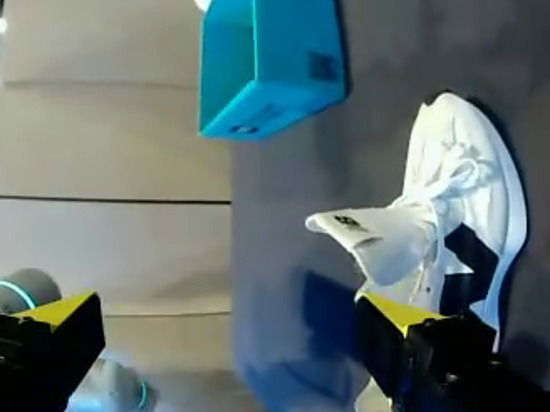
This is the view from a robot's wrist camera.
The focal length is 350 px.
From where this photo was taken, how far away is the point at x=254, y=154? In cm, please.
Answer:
84.8 centimeters
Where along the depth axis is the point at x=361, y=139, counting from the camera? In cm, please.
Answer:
46.2 centimeters
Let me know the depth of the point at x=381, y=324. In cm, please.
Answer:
9.7 centimeters
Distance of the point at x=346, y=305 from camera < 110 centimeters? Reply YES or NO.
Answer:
YES
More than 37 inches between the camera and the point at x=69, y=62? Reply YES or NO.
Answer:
YES
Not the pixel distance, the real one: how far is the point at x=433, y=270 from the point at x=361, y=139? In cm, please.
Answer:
26.3 centimeters
